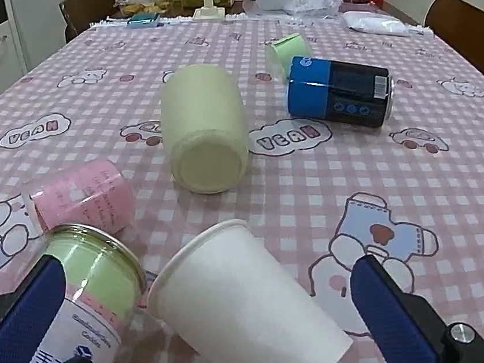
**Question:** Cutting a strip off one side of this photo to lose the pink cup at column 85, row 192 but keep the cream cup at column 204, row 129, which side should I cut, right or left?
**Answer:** left

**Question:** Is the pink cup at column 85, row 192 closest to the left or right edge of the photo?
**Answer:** left

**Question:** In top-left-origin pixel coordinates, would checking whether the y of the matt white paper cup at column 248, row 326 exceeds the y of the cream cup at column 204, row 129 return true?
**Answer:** yes

